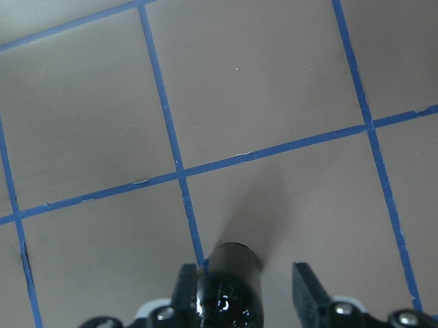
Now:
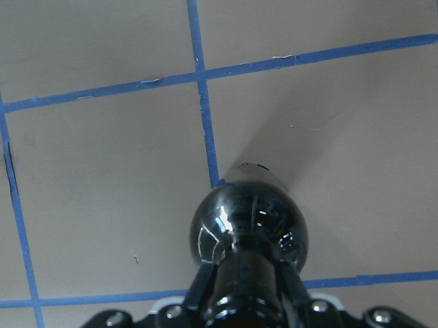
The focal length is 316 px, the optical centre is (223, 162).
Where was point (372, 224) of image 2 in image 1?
[338, 285]
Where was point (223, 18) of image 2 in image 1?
[194, 128]
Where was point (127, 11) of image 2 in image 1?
[118, 129]
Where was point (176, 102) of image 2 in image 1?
[162, 197]
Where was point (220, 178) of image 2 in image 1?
[205, 258]
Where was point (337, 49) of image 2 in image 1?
[287, 144]
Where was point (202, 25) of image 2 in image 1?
[178, 135]
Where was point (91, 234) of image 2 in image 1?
hidden
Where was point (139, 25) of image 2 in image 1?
[128, 139]
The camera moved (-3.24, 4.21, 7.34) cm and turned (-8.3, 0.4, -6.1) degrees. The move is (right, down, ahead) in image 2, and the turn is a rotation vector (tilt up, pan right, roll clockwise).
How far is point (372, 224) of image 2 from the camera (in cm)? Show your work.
Same point in image 1: (338, 285)
Lens distortion: small
Without the rotation = (338, 285) rotated by (8.3, -0.4, 6.1) degrees = (320, 245)
Disparity in x = 320 − 372 = -52 px
Pixels from centre = 320 − 223 = 97 px
Depth = (focal length × move right − pixels from centre × move ahead) ÷ disparity = (316 × (-3.24) − 97 × 7.34) ÷ (-52) = (-1023.84 − 711.98) ÷ (-52) = -1735.82 ÷ (-52) = 33.4 cm
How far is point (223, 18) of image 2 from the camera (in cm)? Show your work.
Same point in image 1: (194, 128)
Lens distortion: small
Without the rotation = (194, 128) rotated by (8.3, -0.4, 6.1) degrees = (197, 78)
Disparity in y = 78 − 18 = 60 px
Pixels from centre = 78 − 162 = -84 px
Depth = (focal length × move down − pixels from centre × move ahead) ÷ disparity = (316 × 4.21 − (-84) × 7.34) ÷ 60 = (1330.36 − (-616.56)) ÷ 60 = 1946.92 ÷ 60 = 32.4 cm
